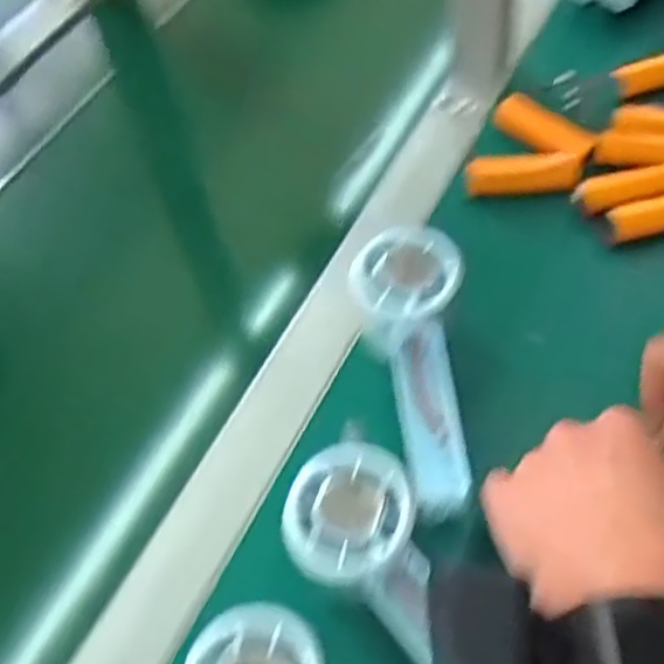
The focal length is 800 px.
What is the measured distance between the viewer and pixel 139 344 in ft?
3.836

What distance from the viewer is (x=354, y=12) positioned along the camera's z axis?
5.241 feet

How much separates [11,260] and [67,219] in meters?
0.087

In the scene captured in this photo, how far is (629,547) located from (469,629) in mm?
62

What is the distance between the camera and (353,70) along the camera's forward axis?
5.579 ft

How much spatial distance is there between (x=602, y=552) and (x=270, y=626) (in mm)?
146

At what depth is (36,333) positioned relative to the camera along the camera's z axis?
1.116 meters

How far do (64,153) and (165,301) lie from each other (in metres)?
0.241

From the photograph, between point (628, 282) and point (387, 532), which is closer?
point (387, 532)

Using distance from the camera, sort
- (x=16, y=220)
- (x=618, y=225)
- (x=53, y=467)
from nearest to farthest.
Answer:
(x=618, y=225) → (x=16, y=220) → (x=53, y=467)

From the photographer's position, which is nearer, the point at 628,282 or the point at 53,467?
the point at 628,282

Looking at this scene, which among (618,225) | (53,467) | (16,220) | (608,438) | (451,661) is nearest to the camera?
(451,661)

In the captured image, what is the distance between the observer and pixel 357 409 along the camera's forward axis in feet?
1.470

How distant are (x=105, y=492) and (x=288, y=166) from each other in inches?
36.24

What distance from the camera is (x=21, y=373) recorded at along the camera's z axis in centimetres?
112.2

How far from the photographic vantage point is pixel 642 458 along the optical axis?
0.312m

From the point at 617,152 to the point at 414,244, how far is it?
0.599 feet

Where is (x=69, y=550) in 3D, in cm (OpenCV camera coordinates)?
(-36.9, 31.0, 118.0)

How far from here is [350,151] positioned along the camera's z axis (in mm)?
1854

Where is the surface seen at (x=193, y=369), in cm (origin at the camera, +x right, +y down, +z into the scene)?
(-20.1, 5.6, 120.4)

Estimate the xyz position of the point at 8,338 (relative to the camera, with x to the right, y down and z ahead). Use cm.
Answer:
(-42.3, 0.9, 110.3)

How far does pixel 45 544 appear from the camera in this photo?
1165 millimetres

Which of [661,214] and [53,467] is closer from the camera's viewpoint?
[661,214]
